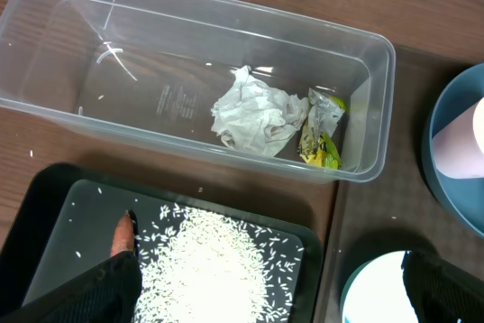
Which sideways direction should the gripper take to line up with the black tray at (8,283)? left
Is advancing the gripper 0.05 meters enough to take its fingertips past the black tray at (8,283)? no
